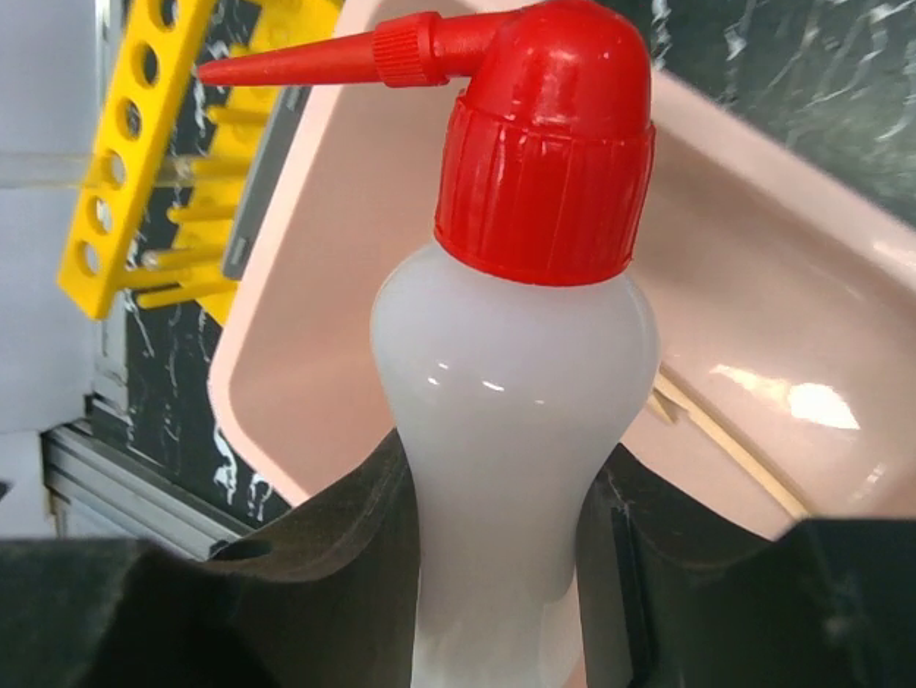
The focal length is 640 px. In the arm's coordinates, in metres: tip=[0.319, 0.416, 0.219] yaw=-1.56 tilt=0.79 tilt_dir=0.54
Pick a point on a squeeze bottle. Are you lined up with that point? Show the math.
Squeeze bottle: at (512, 314)
Going straight down, the gripper lands at: (681, 304)
Error right in the picture ≈ 0.024 m (measured in the arm's xy plane; from this camera angle, the point appears left of the landing spot)
Error up in the picture ≈ 0.035 m
Picture right, in the arm's axes = (cos(yaw), sin(yaw)) = (cos(-1.56), sin(-1.56)) = (0.011, -1.000)
Picture up, in the arm's axes = (-sin(yaw), cos(yaw)) = (1.000, 0.011)
Move = error right × picture right + error up × picture up = 0.024 × (0.011, -1.000) + 0.035 × (1.000, 0.011) = (0.035, -0.024) m
New position = tip + move = (0.319, 0.416) + (0.035, -0.024) = (0.354, 0.392) m
Distance to move = √(0.035² + (-0.024)²) = 0.042 m
Lined up (within 0.02 m)? 0.042 ≥ 0.02, so no
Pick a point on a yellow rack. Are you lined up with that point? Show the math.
Yellow rack: at (154, 28)
Going straight down, the gripper lands at: (681, 304)
Error right in the picture ≈ -0.244 m
Error up in the picture ≈ 0.138 m
Picture right, in the arm's axes = (cos(yaw), sin(yaw)) = (cos(-1.56), sin(-1.56)) = (0.011, -1.000)
Picture up, in the arm's axes = (-sin(yaw), cos(yaw)) = (1.000, 0.011)
Move = error right × picture right + error up × picture up = -0.244 × (0.011, -1.000) + 0.138 × (1.000, 0.011) = (0.135, 0.246) m
New position = tip + move = (0.319, 0.416) + (0.135, 0.246) = (0.454, 0.662) m
Distance to move = √(0.135² + 0.246²) = 0.281 m
Lined up (within 0.02 m)? 0.281 ≥ 0.02, so no
